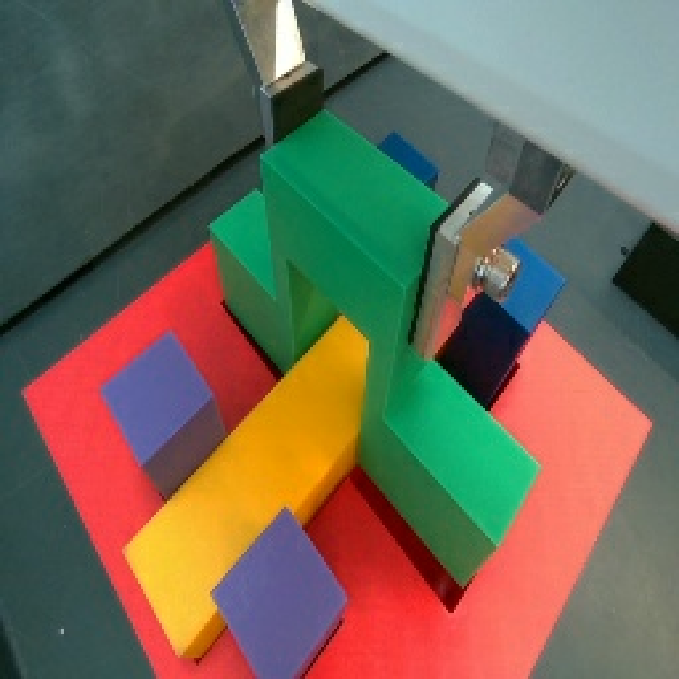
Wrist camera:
As seen in the photo, which lies farther from the camera: the surface at (558, 423) or the surface at (462, 643)?
=> surface at (558, 423)
distance from the surface at (377, 287) to the surface at (659, 242)? Use cm.
=> 27.2
Which has the lower depth value, the surface at (245, 362) or the surface at (659, 242)?
=> surface at (245, 362)
How much farther than the surface at (377, 287) is the surface at (560, 473) from the camera? Use cm.
=> 8.0
So how far away from us is the surface at (54, 224) in this picture? Use cm.
=> 28.7
Now find how far the surface at (560, 473) is from the surface at (462, 643). Use cm.
=> 7.9
From the surface at (558, 423), how far is the surface at (54, 224)? Use cm.
=> 33.2
